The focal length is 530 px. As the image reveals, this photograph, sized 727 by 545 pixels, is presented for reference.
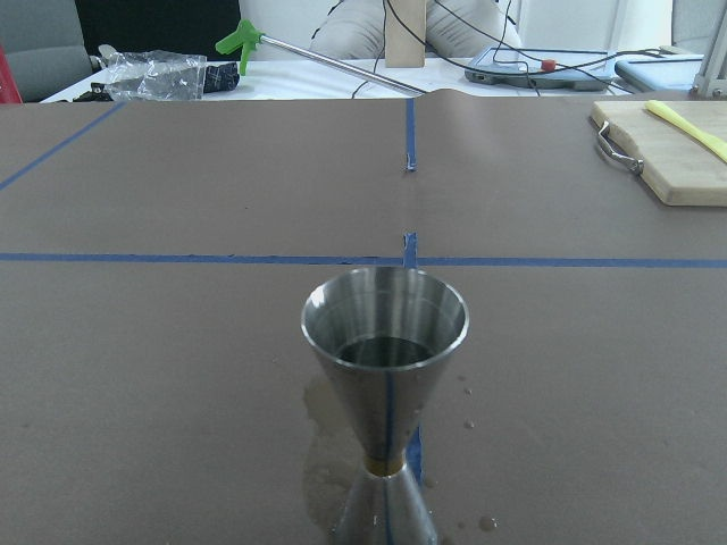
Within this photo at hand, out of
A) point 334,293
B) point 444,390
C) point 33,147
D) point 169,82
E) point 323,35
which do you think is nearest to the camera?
point 334,293

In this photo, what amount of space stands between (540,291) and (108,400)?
268 millimetres

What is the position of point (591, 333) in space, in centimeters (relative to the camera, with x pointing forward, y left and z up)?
(31.3, -13.5, -3.4)

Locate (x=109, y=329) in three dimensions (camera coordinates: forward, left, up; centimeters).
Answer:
(33.2, 16.0, -3.4)

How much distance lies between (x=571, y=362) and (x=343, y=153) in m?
0.349

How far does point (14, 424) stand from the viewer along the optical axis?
0.891ft

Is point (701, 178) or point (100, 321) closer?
point (100, 321)

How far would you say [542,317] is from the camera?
0.327 metres

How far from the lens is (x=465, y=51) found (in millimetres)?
1452

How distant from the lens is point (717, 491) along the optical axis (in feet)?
0.741

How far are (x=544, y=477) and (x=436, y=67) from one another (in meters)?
1.171

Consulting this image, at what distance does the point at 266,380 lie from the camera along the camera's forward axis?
29.1cm

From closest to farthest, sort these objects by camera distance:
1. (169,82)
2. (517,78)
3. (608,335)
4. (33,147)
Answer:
1. (608,335)
2. (33,147)
3. (169,82)
4. (517,78)

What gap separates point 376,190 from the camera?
1.590 ft

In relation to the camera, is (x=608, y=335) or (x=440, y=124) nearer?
(x=608, y=335)

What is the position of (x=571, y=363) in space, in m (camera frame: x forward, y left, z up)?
(0.293, -0.115, -0.049)

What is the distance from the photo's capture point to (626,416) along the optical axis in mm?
261

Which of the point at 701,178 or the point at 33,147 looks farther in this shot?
the point at 33,147

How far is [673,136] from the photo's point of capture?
522 mm

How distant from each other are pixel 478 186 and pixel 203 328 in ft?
0.921

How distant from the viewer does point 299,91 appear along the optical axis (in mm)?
1123

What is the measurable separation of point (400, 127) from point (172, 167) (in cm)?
26.0

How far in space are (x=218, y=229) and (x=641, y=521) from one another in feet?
1.143
